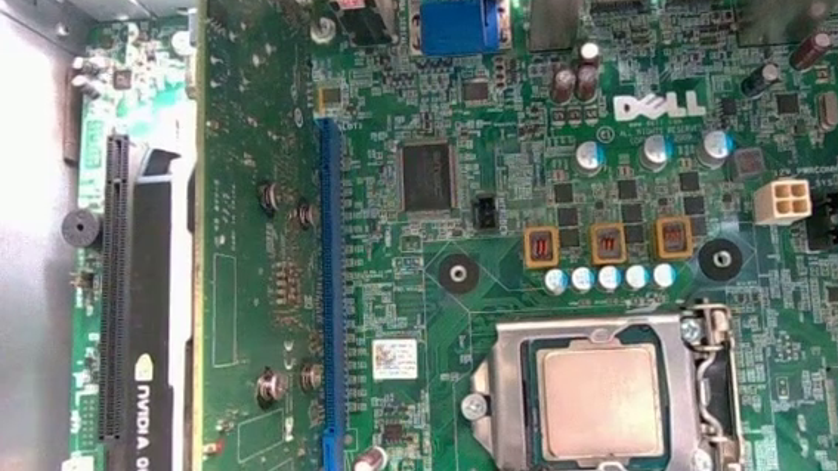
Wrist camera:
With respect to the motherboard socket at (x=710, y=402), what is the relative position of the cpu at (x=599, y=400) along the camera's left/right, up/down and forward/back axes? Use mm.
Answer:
left 31, up 1 and back 1
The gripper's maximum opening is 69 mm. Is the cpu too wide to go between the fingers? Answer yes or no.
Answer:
no
